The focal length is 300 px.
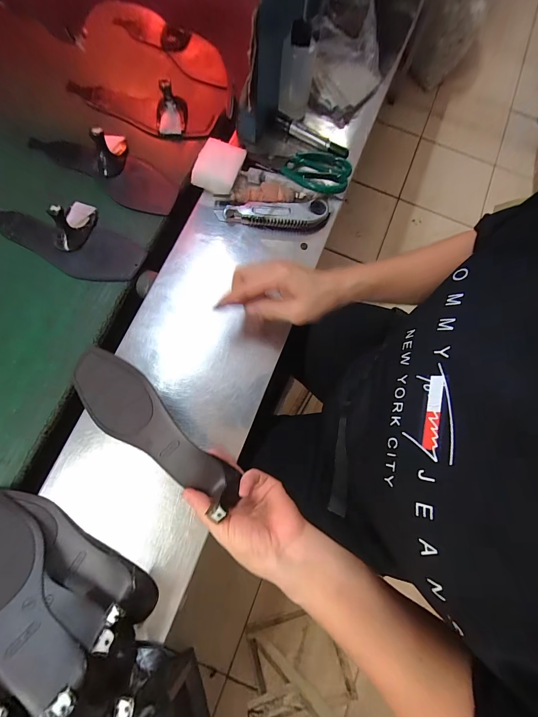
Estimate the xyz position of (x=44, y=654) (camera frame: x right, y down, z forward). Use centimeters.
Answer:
(-19.6, 25.8, 26.4)

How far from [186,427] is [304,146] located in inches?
18.40

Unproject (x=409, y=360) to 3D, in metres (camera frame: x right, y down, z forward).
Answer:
(0.117, 0.002, 0.250)

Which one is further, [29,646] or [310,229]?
[310,229]

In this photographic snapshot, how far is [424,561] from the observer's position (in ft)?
0.64

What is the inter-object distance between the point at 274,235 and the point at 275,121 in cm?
19.4

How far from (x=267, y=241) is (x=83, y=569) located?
460mm

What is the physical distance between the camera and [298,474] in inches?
15.97

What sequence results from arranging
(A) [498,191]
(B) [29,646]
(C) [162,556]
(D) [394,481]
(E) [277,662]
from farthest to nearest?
1. (A) [498,191]
2. (E) [277,662]
3. (C) [162,556]
4. (B) [29,646]
5. (D) [394,481]

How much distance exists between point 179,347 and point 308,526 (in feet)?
0.84

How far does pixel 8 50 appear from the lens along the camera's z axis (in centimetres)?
57.8

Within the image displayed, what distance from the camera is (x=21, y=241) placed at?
0.44 m

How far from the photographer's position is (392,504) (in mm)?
221

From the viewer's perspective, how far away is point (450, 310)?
0.24 metres

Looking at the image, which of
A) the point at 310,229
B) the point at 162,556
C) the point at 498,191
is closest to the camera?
the point at 162,556

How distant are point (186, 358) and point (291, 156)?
1.159 feet

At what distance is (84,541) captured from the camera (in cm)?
33.1

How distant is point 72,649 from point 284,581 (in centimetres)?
20.0

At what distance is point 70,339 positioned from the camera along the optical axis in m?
0.41

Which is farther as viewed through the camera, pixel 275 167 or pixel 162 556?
pixel 275 167

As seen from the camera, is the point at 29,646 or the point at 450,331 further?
the point at 29,646

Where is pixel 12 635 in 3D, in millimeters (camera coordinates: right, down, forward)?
(-226, 244, 266)

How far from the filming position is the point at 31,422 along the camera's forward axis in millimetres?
381
